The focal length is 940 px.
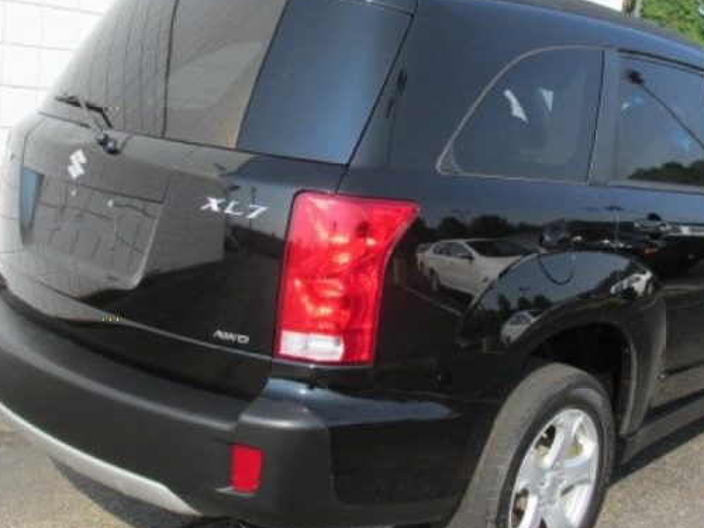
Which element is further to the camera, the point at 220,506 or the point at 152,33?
the point at 152,33

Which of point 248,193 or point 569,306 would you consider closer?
point 248,193

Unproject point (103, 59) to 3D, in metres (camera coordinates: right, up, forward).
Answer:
(-0.79, 0.65, 2.99)

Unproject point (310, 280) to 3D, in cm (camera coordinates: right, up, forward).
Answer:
(-10, -4, 230)

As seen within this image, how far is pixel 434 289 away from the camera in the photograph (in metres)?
2.44

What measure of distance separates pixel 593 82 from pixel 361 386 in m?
1.43

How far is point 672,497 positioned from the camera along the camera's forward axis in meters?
3.80

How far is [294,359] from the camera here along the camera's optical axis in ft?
7.61

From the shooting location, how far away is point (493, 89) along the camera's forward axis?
8.88 ft

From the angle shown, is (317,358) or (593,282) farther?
(593,282)

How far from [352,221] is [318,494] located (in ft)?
2.25

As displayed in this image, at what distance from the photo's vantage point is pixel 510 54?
9.11ft

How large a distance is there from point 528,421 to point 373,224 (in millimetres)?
812

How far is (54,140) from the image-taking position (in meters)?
2.88

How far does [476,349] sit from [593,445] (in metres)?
0.78

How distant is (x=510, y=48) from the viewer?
9.12 feet

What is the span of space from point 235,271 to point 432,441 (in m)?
0.69

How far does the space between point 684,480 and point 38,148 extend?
2904 millimetres

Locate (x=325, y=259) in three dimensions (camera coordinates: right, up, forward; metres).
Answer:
(-0.06, 0.01, 2.29)

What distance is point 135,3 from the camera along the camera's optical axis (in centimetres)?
301

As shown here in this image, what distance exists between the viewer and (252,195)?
7.68 feet
